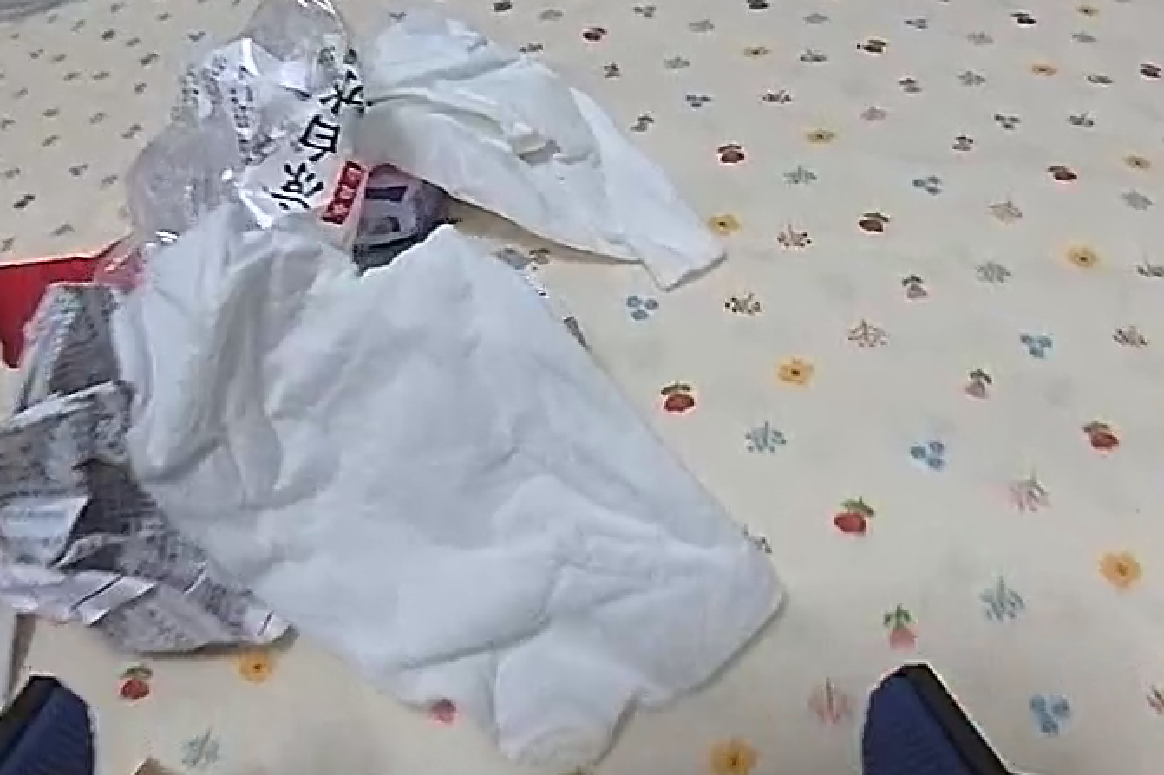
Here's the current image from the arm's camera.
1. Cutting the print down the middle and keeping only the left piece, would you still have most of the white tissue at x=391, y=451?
Yes
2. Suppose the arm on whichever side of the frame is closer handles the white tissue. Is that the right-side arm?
No
